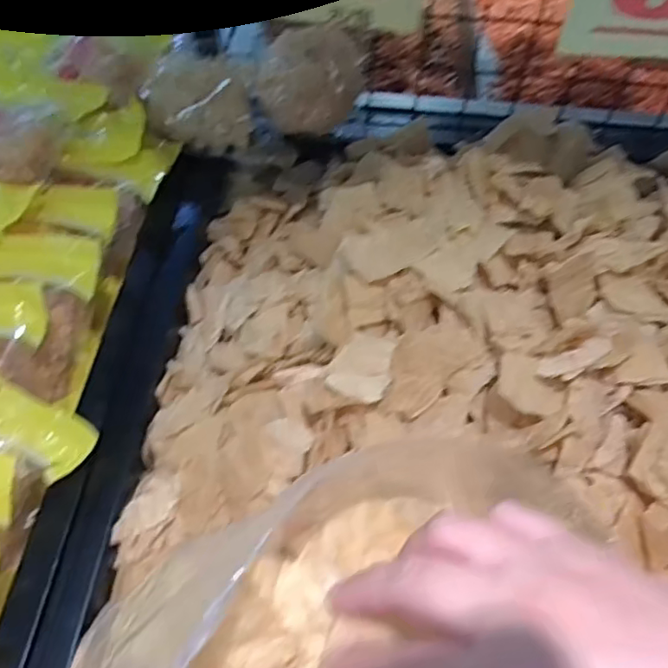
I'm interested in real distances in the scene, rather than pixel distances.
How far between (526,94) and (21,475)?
82.5cm

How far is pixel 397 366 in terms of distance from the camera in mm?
469

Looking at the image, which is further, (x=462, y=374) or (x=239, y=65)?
(x=239, y=65)

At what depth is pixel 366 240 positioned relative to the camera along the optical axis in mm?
527

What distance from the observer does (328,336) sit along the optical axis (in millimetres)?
515

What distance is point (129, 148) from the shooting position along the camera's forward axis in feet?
2.09

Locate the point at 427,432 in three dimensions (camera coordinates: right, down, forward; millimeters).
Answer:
(69, 73, 436)

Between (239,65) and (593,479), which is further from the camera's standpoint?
(239,65)

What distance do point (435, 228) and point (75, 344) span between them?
366mm

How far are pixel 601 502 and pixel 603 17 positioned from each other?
0.35m

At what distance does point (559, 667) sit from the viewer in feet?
0.54

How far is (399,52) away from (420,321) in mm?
598

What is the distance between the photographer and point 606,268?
0.49 metres

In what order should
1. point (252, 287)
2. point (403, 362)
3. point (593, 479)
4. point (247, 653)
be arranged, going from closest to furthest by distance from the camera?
point (247, 653) < point (593, 479) < point (403, 362) < point (252, 287)

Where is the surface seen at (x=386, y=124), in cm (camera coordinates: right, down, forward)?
(7.0, -28.1, 78.7)

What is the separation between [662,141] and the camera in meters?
0.82

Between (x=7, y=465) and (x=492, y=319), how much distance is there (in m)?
0.38

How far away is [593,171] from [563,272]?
6.10 inches

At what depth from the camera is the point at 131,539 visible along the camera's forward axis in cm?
47.2

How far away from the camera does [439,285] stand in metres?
0.49

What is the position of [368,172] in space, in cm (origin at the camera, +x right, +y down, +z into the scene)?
(3.8, -17.9, 65.3)

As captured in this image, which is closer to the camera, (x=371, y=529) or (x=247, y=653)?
(x=247, y=653)

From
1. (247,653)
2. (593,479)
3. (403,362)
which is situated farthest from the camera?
(403,362)
